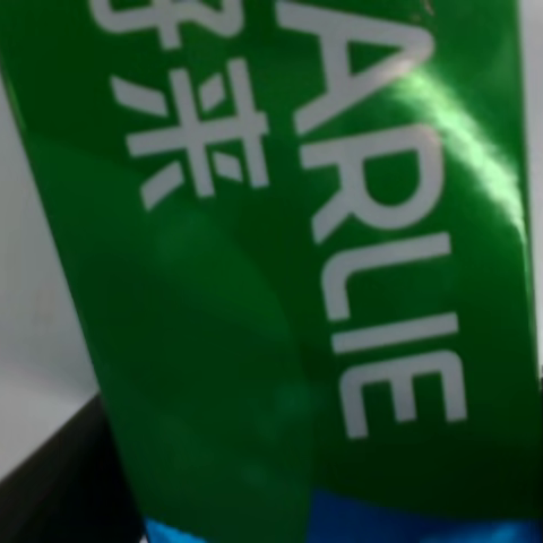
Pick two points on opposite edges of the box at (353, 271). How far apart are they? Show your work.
True span ≈ 5.7 cm
Edge pixels: (65, 271), (531, 271)
Span in pixels = 531 - 65 = 466 px
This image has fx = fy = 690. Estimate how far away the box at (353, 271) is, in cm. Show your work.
Distance = focal length · true span / span in pixels = 690 · 5.7 / 466 = 8.4 cm
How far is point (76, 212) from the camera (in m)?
0.08
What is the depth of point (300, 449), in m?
0.09
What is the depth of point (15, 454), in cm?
14.0
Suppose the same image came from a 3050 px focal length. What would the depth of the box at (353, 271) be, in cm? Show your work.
Distance = focal length · true span / span in pixels = 3050 · 5.7 / 466 = 37.3 cm
